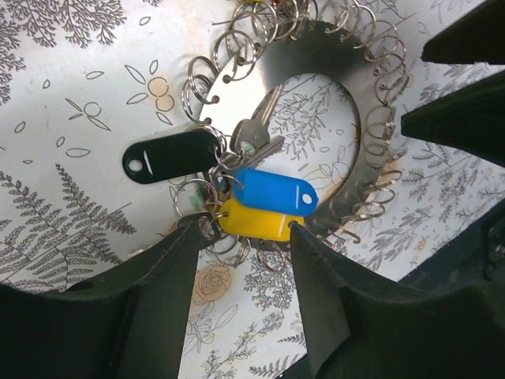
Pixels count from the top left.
Please identify whether the yellow tag at (x=245, y=221) or the silver key at (x=251, y=130) is closer to the gripper's fingertips.
the yellow tag
I need the black tag at (x=181, y=154) at the blue tag at (x=260, y=189). Do I move it left or right in the picture?
right
If we drive the gripper forward 1cm, do the fingertips stop short of the point where they'd be even with the black tag at (x=181, y=154)?
yes
Vertically in the image, from the yellow tag at (x=245, y=221) to the black tag at (x=181, y=154): up or down?
up
